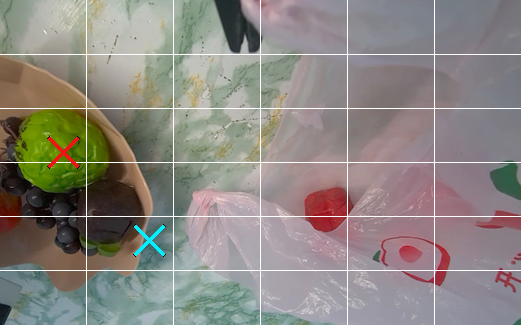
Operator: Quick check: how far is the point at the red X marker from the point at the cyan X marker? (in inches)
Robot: 6.6
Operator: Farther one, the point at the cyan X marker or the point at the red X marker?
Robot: point at the cyan X marker
